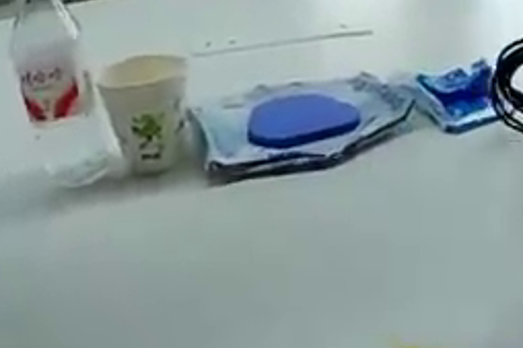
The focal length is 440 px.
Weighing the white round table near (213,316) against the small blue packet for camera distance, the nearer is the white round table.
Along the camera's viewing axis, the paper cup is 12.5 in out.
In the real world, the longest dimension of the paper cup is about 3.8 in.
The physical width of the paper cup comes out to 2.2 in.
